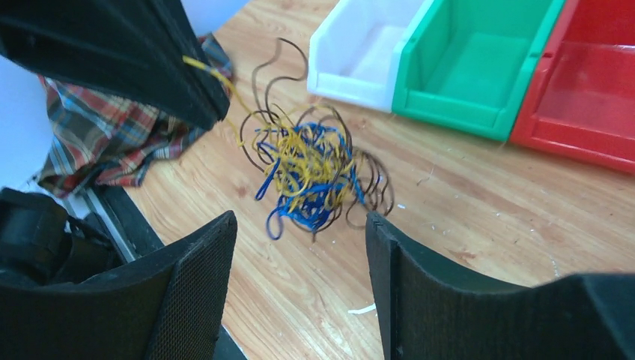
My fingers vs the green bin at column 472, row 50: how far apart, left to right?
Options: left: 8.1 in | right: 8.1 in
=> right: 8.1 in
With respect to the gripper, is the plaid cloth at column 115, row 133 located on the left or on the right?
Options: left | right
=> left
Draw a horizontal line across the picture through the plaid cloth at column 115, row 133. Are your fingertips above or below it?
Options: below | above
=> below
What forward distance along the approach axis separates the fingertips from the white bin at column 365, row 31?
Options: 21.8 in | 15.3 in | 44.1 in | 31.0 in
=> 15.3 in
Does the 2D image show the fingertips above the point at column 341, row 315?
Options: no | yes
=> yes
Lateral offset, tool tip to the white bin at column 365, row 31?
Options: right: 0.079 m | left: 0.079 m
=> right: 0.079 m
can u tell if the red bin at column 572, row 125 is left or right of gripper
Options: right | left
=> right
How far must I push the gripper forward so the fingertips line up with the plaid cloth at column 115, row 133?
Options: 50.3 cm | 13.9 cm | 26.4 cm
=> 26.4 cm
